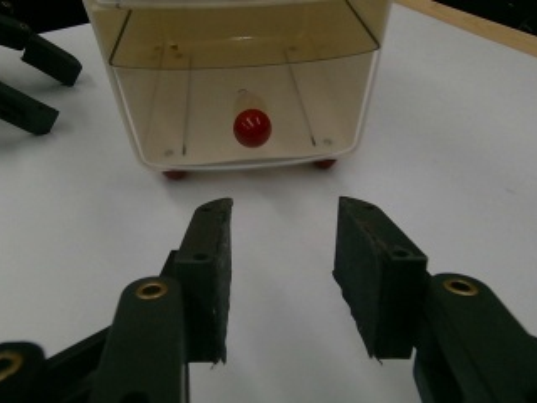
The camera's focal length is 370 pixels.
Planning a pinch grasp: is the red ball knob located at (250, 126) narrower than the 0.73 centimeters finger gap? No.
